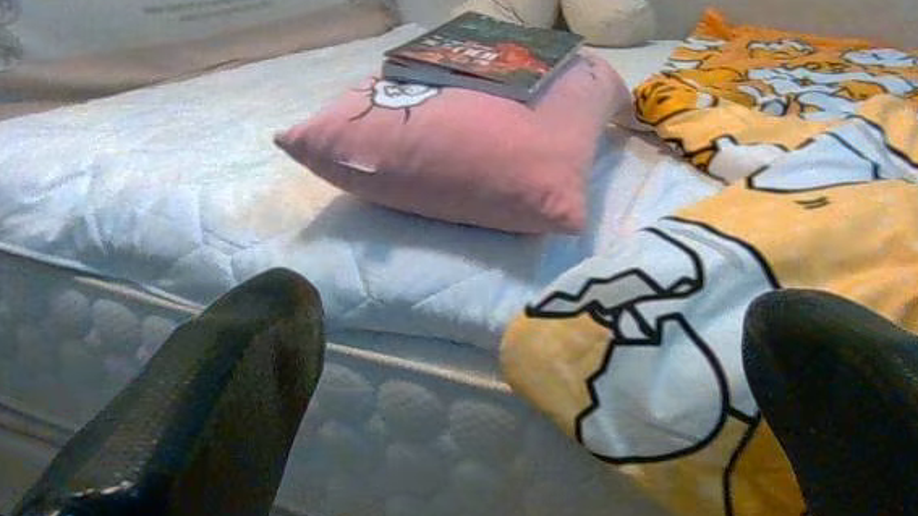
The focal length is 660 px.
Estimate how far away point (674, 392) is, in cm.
45.1
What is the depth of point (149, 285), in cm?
63.2
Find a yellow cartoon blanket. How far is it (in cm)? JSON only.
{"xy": [865, 196], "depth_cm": 51.0}
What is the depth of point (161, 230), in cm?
63.3
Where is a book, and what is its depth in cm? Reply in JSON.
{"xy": [480, 52], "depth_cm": 64.9}
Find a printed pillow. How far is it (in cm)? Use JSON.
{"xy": [441, 152], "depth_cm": 53.8}
